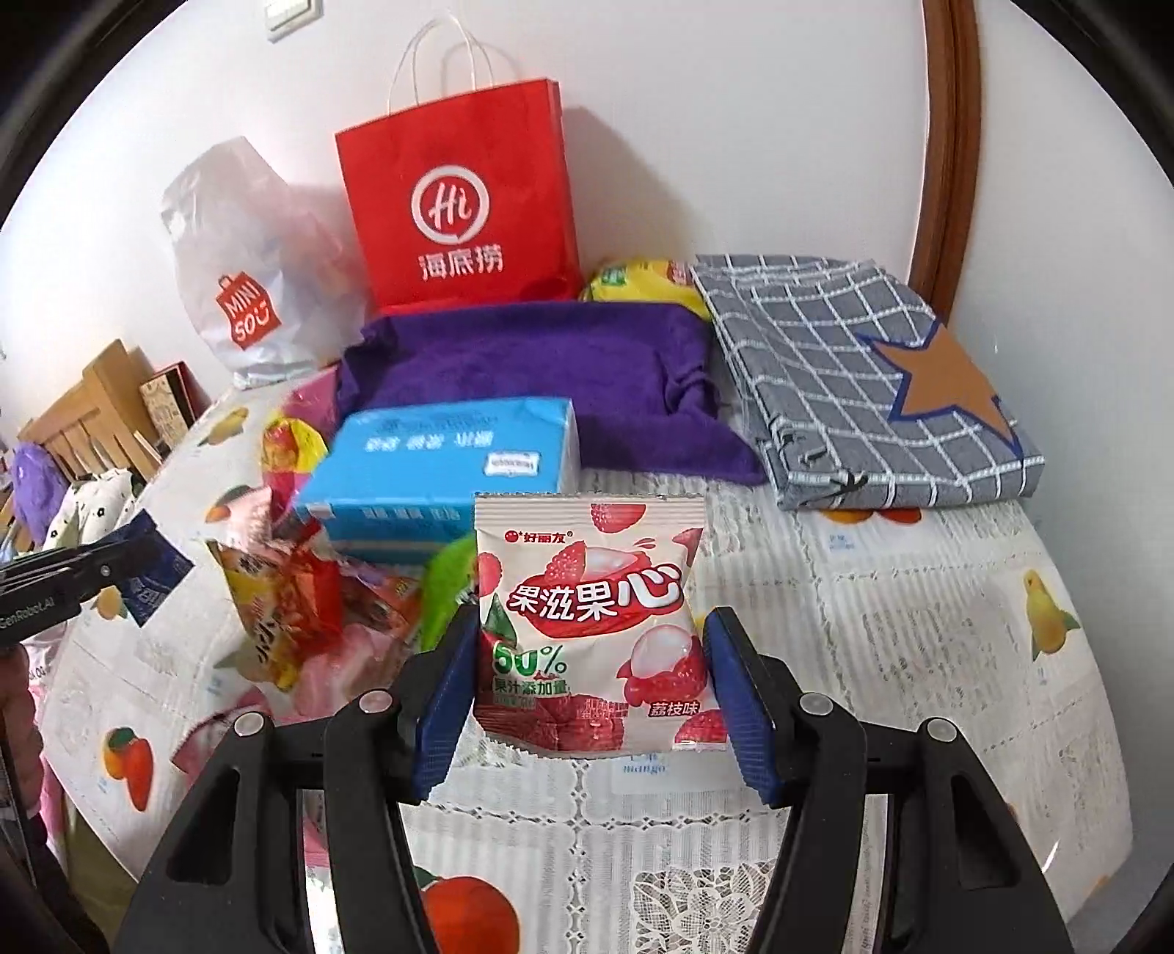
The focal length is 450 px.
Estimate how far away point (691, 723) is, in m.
0.098
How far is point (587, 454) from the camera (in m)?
0.290
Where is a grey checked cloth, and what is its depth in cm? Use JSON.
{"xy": [797, 323], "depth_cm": 38.1}
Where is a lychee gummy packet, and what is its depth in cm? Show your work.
Pixel: (588, 654)
Edge pixels: (482, 625), (695, 625)
Span in the image = 695 - 482 = 213 px
Physical span: about 5.2 cm
Depth = focal length * physical span / span in the image = 450 * 5.2 / 213 = 11.0 cm
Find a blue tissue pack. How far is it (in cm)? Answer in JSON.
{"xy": [393, 492], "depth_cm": 21.1}
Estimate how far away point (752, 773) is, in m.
0.071
